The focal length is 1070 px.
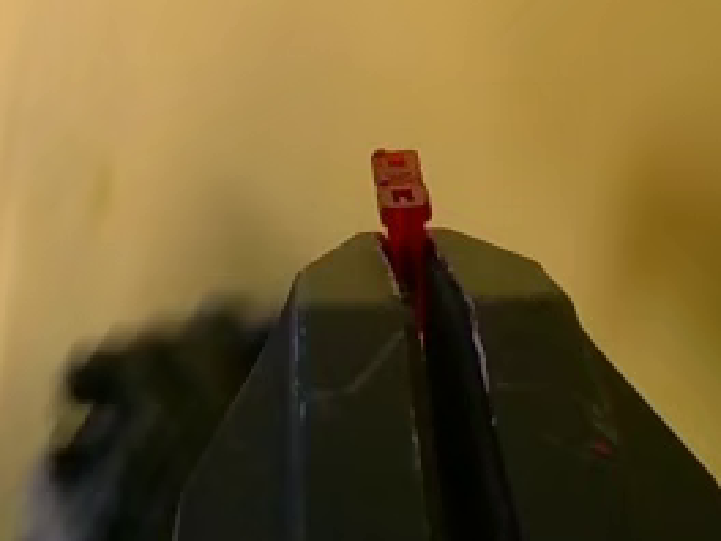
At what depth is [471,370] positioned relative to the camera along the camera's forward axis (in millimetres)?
76

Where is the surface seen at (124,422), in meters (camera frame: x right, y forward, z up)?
(-0.037, 0.171, -0.024)

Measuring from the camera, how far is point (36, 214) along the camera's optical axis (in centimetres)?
32.3

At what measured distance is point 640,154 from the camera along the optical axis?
0.11 meters

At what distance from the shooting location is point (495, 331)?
0.253ft

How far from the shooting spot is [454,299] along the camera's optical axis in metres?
0.09

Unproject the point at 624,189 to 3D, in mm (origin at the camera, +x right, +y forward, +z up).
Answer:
(28, 116, 9)

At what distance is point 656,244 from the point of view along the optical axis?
0.370 feet

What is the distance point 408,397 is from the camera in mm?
70

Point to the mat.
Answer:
(531,23)

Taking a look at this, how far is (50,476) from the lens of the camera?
18.5 centimetres
